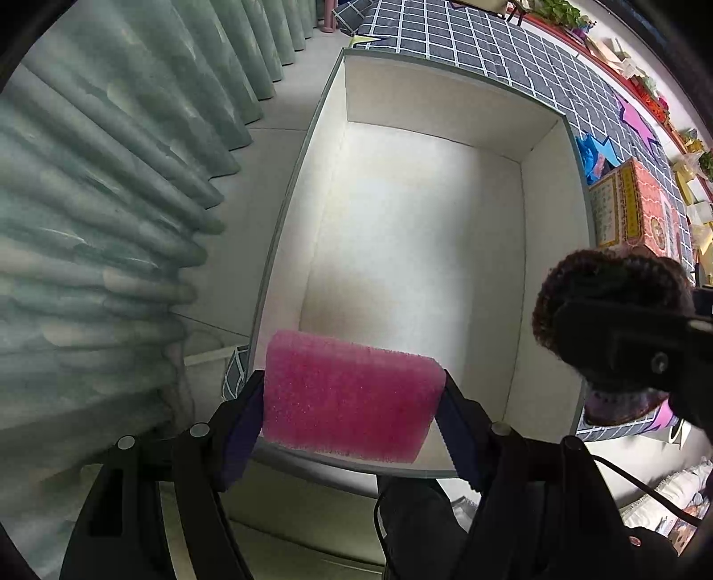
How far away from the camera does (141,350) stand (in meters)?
0.61

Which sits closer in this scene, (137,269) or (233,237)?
(137,269)

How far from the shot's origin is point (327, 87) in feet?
0.47

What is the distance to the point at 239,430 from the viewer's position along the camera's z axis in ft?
0.25

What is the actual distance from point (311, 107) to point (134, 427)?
123.8cm

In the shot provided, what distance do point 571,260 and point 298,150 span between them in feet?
3.07

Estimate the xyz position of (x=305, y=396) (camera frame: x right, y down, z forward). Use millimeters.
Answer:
(-16, 34, 95)

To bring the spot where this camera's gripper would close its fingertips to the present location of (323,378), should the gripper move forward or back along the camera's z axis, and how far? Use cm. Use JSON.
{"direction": "back", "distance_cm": 3.6}

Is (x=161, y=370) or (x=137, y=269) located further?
(x=161, y=370)

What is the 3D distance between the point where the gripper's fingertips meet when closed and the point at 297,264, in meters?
0.09

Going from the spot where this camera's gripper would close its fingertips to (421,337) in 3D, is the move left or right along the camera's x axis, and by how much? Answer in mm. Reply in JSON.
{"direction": "right", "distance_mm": 58}

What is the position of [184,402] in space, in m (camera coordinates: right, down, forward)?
(-0.555, 0.332, 0.753)

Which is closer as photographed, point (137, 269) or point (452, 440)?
point (452, 440)

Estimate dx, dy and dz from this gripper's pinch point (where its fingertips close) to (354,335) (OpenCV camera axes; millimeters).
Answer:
(4, -10, 87)

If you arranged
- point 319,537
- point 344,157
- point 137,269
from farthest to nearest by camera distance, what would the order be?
point 137,269, point 319,537, point 344,157

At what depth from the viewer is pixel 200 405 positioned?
2.465ft

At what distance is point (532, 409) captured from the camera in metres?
0.17

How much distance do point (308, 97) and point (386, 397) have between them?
113.0cm

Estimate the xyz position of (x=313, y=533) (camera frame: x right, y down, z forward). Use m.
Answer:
(-0.079, 0.504, 0.439)

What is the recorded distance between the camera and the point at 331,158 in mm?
210

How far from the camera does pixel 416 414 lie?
96 millimetres

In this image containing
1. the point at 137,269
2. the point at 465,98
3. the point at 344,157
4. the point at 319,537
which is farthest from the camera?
the point at 137,269

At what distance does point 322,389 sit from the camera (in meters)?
0.10

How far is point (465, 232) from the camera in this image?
22.4 centimetres

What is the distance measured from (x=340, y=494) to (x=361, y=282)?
0.65 m

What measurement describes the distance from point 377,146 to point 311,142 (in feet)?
0.39

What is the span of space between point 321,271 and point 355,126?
0.16 metres
